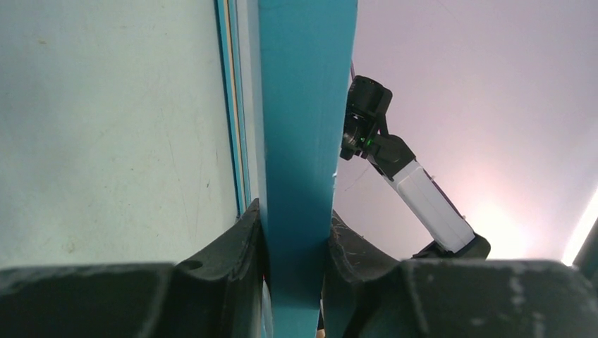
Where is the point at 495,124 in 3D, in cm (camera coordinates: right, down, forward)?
(48.4, -11.4, 74.6)

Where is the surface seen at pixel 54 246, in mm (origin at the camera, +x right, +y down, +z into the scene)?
(-95, 30, 116)

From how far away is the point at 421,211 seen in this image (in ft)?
1.688

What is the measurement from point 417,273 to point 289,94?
1.80 inches

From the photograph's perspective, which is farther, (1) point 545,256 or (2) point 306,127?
(1) point 545,256

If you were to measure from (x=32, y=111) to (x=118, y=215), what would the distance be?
7.1 cm

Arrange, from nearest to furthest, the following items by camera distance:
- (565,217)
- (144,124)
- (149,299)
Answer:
(149,299)
(144,124)
(565,217)

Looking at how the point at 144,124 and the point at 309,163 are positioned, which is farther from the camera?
the point at 144,124

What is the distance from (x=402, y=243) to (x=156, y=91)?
0.841 meters

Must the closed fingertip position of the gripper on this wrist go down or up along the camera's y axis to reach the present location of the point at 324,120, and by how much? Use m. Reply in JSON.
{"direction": "up", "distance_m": 0.030}

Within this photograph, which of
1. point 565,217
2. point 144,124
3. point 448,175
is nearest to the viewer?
point 144,124

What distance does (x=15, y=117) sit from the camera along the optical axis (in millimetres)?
98

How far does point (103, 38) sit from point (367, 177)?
2.361ft

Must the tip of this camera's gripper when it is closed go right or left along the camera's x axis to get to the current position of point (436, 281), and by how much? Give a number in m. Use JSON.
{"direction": "right", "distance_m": 0.018}

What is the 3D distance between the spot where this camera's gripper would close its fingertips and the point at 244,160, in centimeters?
32.8

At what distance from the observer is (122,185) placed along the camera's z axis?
6.37 inches

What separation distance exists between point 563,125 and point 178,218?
924 millimetres

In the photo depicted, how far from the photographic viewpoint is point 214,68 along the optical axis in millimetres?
338

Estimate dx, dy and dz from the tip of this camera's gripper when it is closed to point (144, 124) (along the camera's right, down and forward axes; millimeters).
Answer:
(-94, -45, 35)

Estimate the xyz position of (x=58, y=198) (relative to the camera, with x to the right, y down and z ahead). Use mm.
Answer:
(-95, 11, 118)

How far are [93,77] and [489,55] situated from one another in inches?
30.82

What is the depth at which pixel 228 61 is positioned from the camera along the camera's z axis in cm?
37.0

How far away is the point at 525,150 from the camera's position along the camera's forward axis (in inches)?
30.58

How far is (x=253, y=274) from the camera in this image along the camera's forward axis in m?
0.092

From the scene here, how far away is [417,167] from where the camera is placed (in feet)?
1.642

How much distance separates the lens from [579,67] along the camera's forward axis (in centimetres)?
69.3
